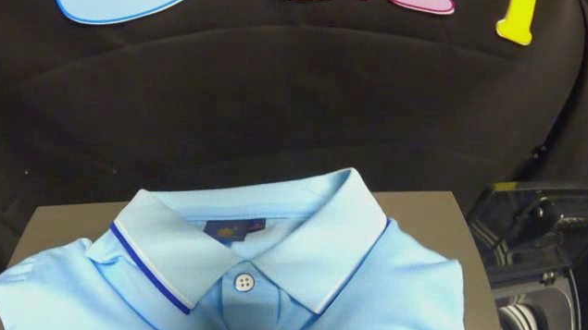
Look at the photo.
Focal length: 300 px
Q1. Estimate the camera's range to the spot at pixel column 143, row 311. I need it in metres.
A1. 0.130m

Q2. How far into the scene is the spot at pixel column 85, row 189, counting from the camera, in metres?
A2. 0.688m

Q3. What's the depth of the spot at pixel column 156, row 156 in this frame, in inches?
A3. 26.4in

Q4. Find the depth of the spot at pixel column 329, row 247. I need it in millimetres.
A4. 160mm

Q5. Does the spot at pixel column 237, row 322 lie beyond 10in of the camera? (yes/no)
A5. no

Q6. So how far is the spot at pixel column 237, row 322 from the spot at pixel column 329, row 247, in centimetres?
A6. 6.7cm

